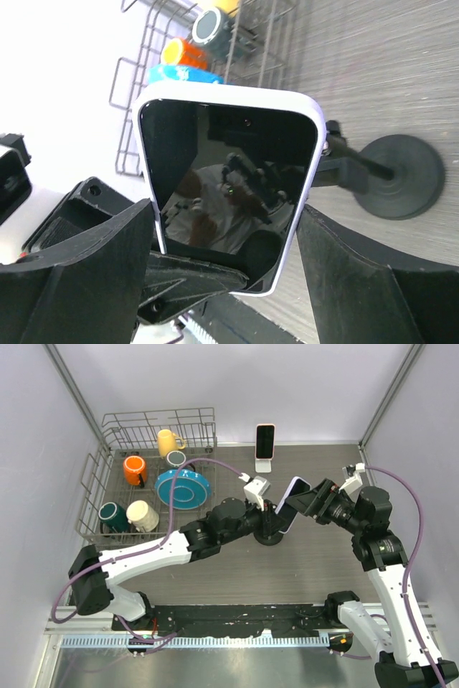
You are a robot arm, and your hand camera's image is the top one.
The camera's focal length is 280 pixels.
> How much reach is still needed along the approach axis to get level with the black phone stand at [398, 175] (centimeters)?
Around 14.1 cm.
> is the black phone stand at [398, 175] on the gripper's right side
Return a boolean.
True
